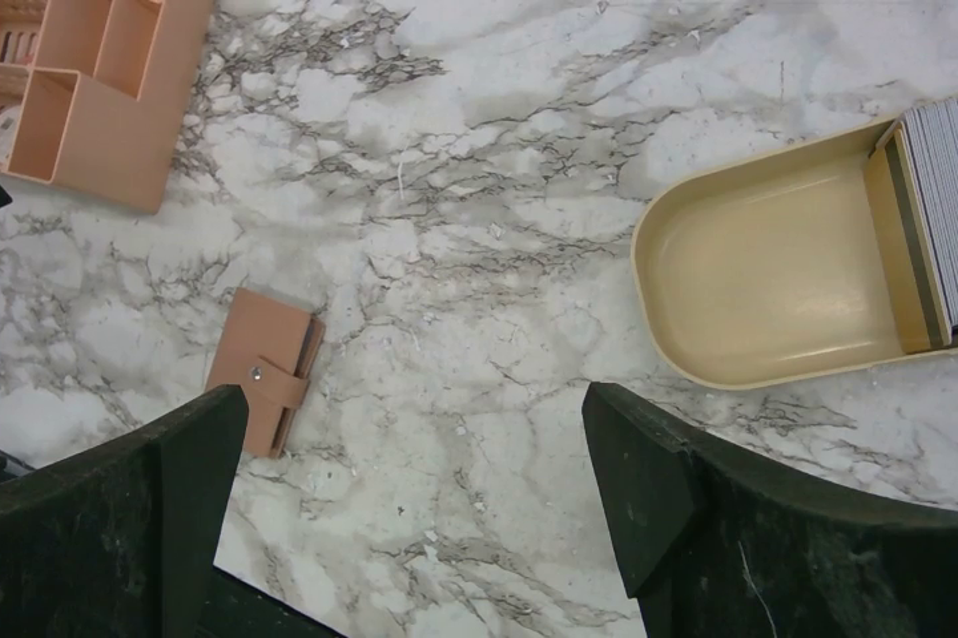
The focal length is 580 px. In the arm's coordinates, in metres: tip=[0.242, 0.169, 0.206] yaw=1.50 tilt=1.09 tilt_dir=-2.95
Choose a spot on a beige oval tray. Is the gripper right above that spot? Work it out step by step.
Beige oval tray: at (756, 253)
Where the gripper would land: (582, 401)
Gap right in the image ~ 0.091 m
Gap up in the image ~ 0.072 m
Image right, in the arm's axes = (cos(yaw), sin(yaw)) = (cos(1.50), sin(1.50)) = (0.071, 0.997)
Image up, in the arm's axes = (-sin(yaw), cos(yaw)) = (-0.997, 0.071)
Move = gap right * image right + gap up * image up = 0.091 * (0.071, 0.997) + 0.072 * (-0.997, 0.071) = (-0.065, 0.096) m
Target = tip + move = (0.242, 0.169) + (-0.065, 0.096) = (0.177, 0.265) m
Distance to move = sqrt((-0.065)**2 + 0.096**2) = 0.116 m
Lined up (within 0.02 m)? 0.116 >= 0.02, so no
